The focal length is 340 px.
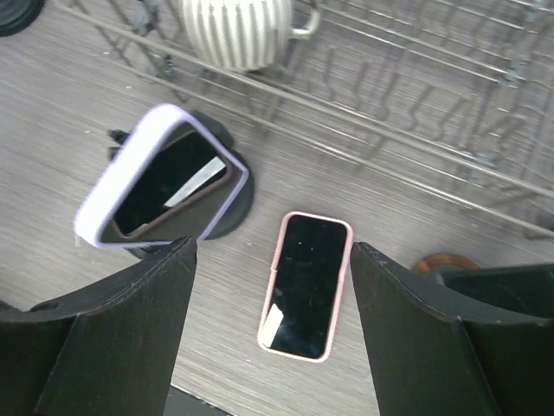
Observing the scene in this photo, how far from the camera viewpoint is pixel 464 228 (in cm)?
37.1

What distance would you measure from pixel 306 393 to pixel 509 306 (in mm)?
214

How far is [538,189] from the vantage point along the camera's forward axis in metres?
0.212

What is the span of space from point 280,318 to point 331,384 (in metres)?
0.088

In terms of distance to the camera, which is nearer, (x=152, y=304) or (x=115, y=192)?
(x=152, y=304)

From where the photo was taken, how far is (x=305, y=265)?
0.362 metres

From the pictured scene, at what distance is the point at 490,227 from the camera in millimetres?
370

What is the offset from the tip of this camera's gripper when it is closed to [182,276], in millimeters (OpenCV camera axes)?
(-34, 8, -20)

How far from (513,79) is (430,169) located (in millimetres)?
146

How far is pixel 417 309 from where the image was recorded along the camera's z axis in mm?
78

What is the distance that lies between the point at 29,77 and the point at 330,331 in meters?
0.466

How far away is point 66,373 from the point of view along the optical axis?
0.061 m

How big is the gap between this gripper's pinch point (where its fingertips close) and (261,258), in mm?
230

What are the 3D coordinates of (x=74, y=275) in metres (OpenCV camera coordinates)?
(-0.231, 0.077, 0.382)

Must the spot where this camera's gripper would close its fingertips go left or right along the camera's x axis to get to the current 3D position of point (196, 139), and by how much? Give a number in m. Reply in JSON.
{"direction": "left", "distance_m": 0.039}

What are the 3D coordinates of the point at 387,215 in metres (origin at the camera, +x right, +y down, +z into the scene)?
(0.121, 0.009, 0.376)

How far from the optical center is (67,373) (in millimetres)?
62

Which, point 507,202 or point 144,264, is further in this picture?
point 507,202

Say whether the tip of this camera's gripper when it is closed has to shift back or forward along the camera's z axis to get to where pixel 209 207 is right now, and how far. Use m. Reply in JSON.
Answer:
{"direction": "forward", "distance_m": 0.105}

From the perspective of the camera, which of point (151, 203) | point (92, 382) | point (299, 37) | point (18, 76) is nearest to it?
point (92, 382)

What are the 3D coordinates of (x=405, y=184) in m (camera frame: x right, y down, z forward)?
(0.143, -0.026, 0.379)

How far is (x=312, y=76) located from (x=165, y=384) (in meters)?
0.365

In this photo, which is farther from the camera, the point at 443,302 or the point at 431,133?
the point at 431,133

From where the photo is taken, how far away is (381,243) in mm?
372

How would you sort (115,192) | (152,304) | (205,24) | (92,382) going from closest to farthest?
(92,382) → (152,304) → (115,192) → (205,24)

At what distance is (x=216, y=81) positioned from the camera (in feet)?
1.322

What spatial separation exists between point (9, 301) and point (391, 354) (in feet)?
1.463
